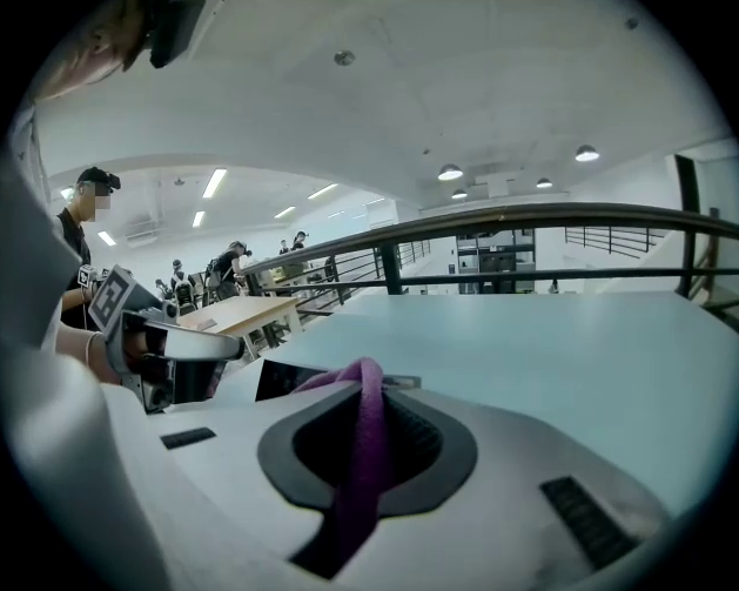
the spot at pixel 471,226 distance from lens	52.0 cm.
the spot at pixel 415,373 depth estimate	27.2 cm.
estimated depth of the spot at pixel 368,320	50.6 cm.
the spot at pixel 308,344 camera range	41.8 cm.
